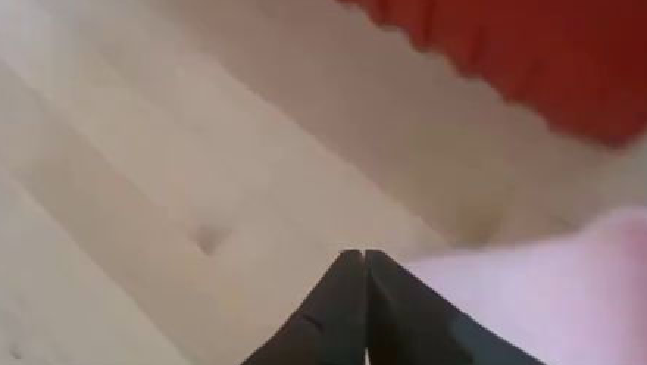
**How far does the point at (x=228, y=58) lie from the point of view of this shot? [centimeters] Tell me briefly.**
The estimated depth of the point at (x=228, y=58) from the camera is 31.8cm.

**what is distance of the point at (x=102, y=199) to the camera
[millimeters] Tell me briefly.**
Looking through the camera, the point at (x=102, y=199) is about 294mm away.

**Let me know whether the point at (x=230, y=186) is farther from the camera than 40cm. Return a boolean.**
false

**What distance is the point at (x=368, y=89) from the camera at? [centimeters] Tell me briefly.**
The point at (x=368, y=89) has a depth from the camera of 29.7cm.

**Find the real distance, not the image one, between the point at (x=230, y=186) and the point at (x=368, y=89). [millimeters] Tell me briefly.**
Measured point to point, the point at (x=230, y=186) and the point at (x=368, y=89) are 103mm apart.

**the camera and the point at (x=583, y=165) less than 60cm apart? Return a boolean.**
true

